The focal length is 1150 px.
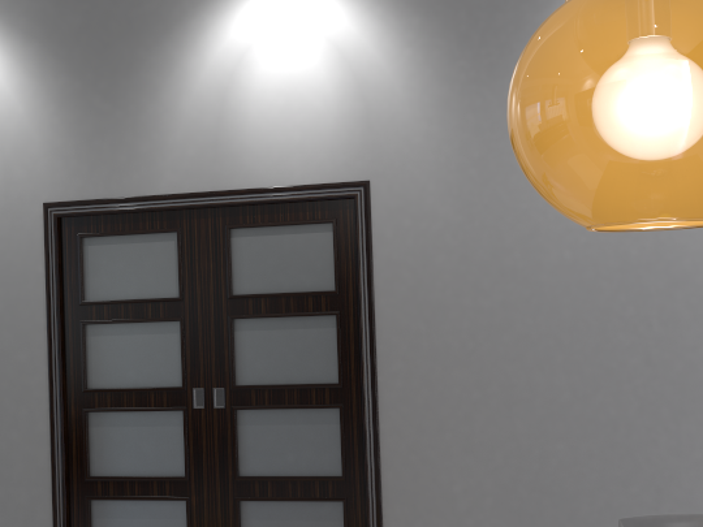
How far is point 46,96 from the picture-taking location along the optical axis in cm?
606

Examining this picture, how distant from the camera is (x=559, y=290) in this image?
527 cm

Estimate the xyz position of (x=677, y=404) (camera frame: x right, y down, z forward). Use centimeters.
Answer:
(146, 63, 510)

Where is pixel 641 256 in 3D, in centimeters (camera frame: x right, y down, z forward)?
(131, -3, 517)

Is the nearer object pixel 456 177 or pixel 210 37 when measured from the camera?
pixel 456 177

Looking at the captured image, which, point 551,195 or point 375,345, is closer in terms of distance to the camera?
point 551,195

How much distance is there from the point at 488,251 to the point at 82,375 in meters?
2.20

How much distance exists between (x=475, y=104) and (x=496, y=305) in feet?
3.10

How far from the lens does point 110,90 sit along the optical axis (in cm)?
596

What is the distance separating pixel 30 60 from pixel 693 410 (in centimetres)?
376

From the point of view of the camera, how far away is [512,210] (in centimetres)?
534

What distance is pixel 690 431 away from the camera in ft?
16.7

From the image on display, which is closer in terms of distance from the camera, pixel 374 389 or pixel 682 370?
pixel 682 370

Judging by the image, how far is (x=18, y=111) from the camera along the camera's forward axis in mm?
6106

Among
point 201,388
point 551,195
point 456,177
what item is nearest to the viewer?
point 551,195

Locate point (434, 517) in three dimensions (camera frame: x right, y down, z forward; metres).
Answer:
(0.39, 1.19, 5.41)

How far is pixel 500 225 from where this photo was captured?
5.36 m

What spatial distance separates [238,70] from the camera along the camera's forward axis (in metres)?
5.76

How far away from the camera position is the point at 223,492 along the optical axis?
5741 mm

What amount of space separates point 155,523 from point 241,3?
2649 millimetres

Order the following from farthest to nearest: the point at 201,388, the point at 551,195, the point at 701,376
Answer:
the point at 201,388, the point at 701,376, the point at 551,195

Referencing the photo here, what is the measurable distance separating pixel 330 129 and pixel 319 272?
27.5 inches

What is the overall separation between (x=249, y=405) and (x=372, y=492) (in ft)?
2.48
